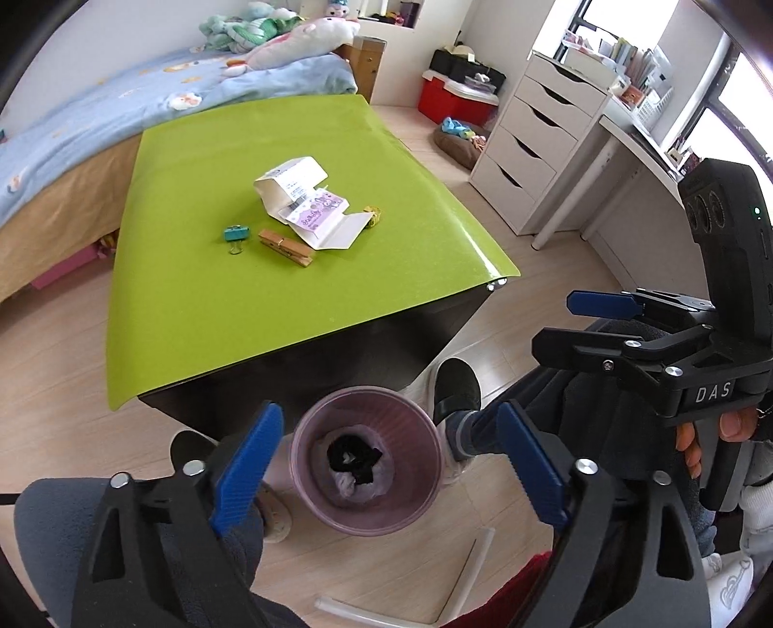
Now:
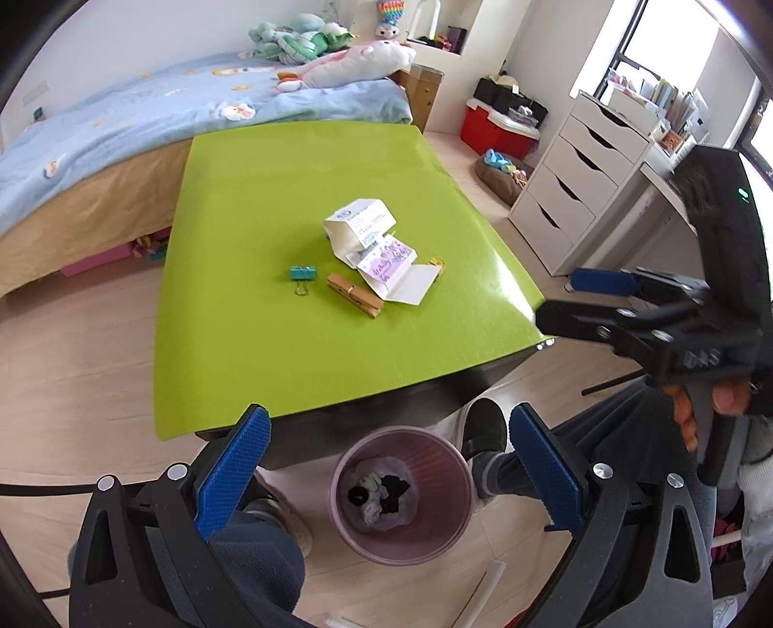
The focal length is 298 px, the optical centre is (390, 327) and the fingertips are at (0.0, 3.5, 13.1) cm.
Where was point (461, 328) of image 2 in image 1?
[399, 270]
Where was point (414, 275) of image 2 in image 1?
[347, 223]
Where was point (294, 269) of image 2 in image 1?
[228, 231]
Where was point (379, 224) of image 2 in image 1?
[309, 178]
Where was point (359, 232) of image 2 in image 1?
[286, 186]
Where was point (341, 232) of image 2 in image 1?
[271, 190]
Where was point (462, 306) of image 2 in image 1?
[400, 250]
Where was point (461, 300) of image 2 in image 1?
[400, 244]
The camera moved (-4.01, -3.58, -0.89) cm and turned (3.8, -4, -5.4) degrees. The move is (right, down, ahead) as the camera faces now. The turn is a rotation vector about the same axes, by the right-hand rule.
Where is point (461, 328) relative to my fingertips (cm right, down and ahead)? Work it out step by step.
Match in image 1: (399, 270)
Lens distortion: small
Corrected for the turn = (399, 270) rotated by (-3.8, 4, 5.4) degrees = (424, 292)
Disparity in x = 424 - 461 = -37 px
Pixels from centre = 424 - 390 = 34 px
Depth = (focal length * move right - pixels from centre * move ahead) / disparity = (298 * (-4.01) - 34 * (-0.89)) / (-37) = (-1194.98 - (-30.26)) / (-37) = -1164.72 / (-37) = 31.5 cm
Right of the camera ~ 7.7 cm
Down from the camera ~ 0.1 cm
From the fingertips = (right, down, depth) - fingertips = (7.7, 0.1, 31.5) - (0.0, 3.5, 13.1) = (7.7, -3.4, 18.4) cm
Between the fingers? no
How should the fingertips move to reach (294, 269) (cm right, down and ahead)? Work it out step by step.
Match in image 1: (228, 231)
Lens distortion: too large to triangulate
Estimated depth ~ 28.2 cm
Right of the camera ~ -9.5 cm
Down from the camera ~ -5.8 cm
From the fingertips = (right, down, depth) - fingertips = (-9.5, -5.8, 28.2) - (0.0, 3.5, 13.1) = (-9.5, -9.3, 15.1) cm
Between the fingers? no
